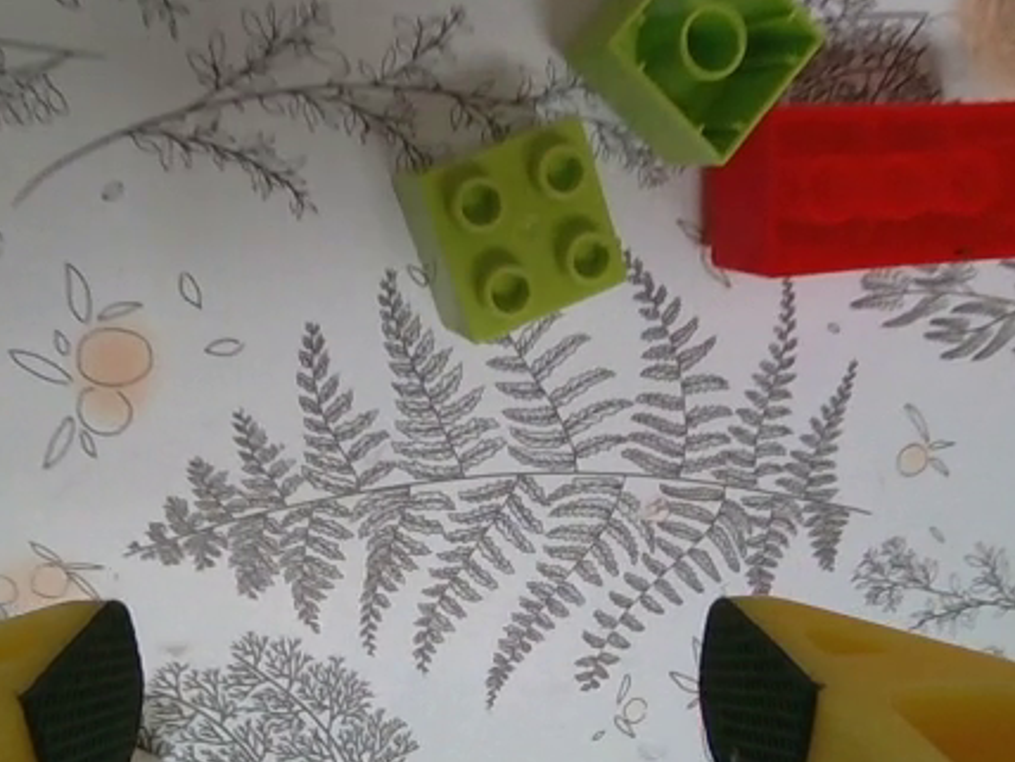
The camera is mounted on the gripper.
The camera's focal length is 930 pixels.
> If a sideways scanning beam hits the loose red brick at [873, 186] after the studs-up green brick at [513, 229], is it travelling toward the right or left?
Right.
> Which would survive longer if the image were gradually cropped from the right: the loose red brick at [873, 186] or the studs-up green brick at [513, 229]?
The studs-up green brick.
